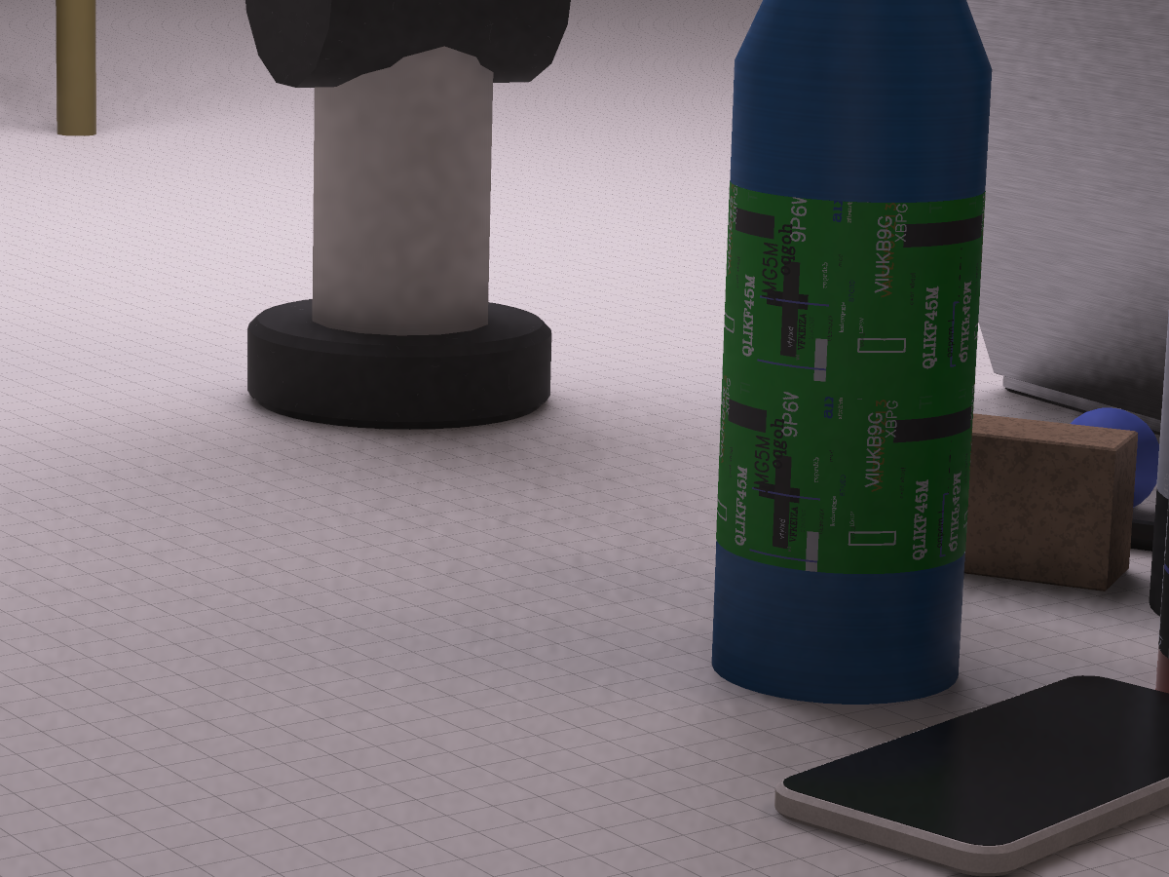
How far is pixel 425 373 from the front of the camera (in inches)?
50.14

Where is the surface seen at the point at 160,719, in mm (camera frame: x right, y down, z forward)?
(-121, 80, 891)

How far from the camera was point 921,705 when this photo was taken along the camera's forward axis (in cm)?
92.5

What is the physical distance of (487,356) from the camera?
4.211ft

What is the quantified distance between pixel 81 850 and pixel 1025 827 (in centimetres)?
24.0

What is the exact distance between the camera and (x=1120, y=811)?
0.819 metres

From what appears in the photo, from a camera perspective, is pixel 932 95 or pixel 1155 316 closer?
pixel 932 95

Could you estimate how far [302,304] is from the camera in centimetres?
136.2

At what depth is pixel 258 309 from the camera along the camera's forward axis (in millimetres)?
1546

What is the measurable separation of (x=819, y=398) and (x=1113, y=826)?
0.160m

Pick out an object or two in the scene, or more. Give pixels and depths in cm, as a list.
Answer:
- phone [999, 779]: 83.3 cm

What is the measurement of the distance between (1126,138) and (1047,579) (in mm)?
240

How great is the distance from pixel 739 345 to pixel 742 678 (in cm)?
10.1

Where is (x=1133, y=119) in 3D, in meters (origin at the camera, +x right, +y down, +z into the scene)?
(0.215, -0.125, 1.219)

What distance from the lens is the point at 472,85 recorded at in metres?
1.288

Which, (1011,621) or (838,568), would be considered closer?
(838,568)

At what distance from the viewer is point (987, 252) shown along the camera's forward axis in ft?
4.441
